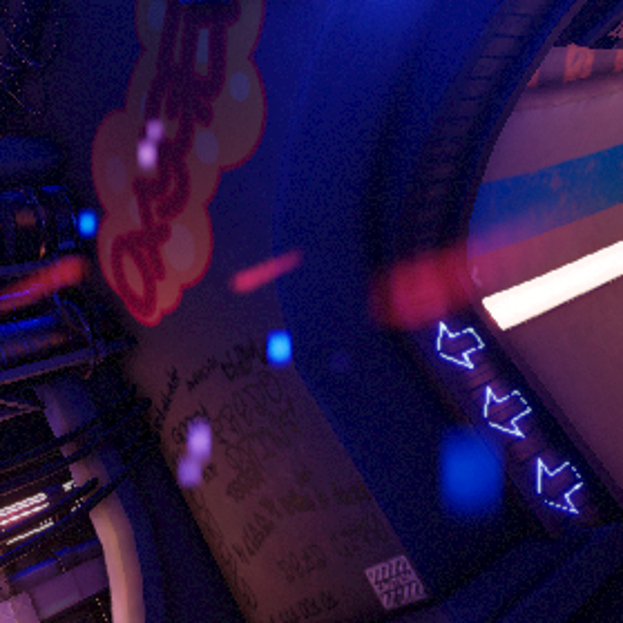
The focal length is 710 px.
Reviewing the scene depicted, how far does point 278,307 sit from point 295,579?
4.73 m

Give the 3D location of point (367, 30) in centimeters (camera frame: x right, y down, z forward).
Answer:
(73, -410, 1054)

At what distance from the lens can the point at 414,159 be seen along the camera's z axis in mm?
12341

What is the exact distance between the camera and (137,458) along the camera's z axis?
1375cm

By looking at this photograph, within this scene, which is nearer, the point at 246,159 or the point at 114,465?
the point at 246,159

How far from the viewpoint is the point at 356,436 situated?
37.4ft

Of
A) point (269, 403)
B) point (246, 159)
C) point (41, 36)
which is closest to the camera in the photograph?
point (246, 159)

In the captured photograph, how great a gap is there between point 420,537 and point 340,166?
5.79 meters

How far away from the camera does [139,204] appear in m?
13.3

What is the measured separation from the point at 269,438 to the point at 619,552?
218 inches

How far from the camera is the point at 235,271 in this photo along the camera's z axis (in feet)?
39.1

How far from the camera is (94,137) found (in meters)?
13.8

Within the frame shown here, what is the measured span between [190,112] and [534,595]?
8874 millimetres

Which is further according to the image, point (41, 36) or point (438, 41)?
point (41, 36)

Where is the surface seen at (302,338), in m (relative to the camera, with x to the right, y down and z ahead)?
(-0.23, 0.41, 11.67)

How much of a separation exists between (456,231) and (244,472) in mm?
6155

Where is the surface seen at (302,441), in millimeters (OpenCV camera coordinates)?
(-242, 2048, 11722)

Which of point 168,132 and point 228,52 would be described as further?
point 168,132

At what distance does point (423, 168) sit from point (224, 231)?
140 inches

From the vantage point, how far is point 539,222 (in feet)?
58.2

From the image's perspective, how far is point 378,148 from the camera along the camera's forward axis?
1249 cm

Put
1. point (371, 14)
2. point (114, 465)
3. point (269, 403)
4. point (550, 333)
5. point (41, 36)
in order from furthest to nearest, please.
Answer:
point (550, 333)
point (41, 36)
point (114, 465)
point (269, 403)
point (371, 14)

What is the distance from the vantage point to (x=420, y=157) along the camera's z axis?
12.4 metres
